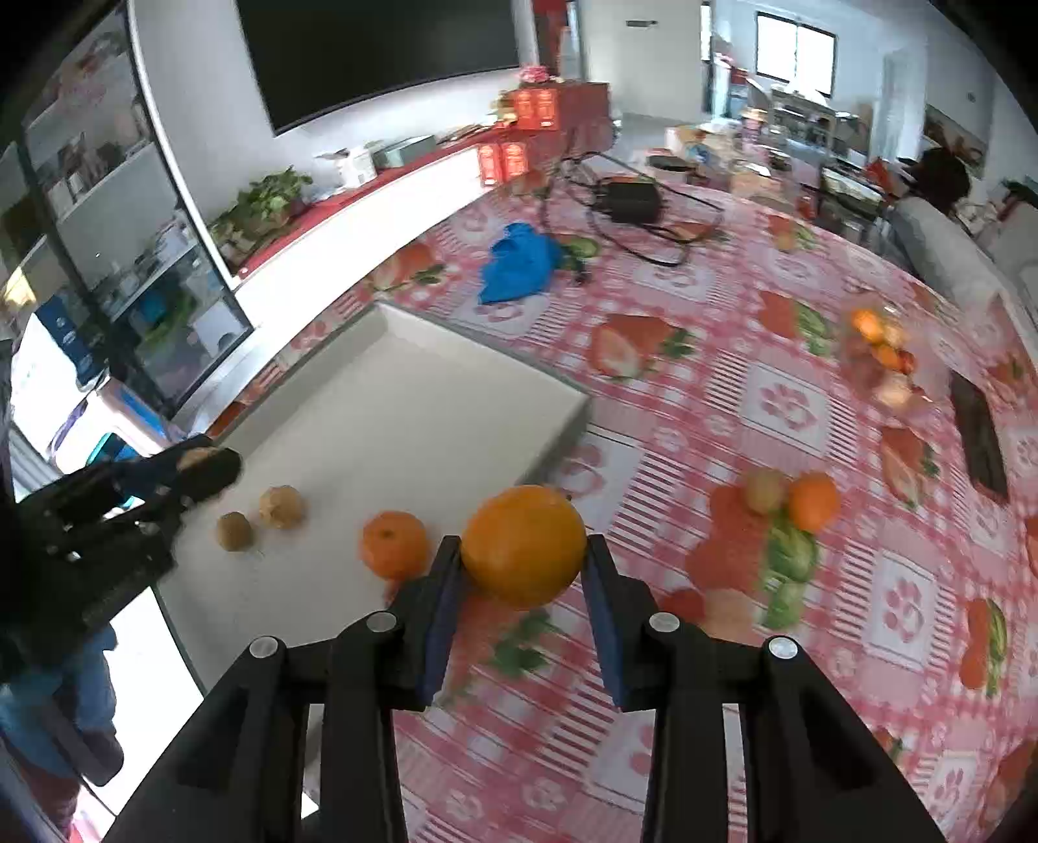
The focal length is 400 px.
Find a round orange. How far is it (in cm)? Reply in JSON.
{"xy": [524, 546], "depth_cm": 10.0}
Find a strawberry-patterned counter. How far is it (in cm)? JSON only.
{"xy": [785, 396], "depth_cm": 25.6}
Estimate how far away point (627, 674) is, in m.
0.065
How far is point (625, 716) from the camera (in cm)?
15.6
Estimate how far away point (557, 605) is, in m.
0.194
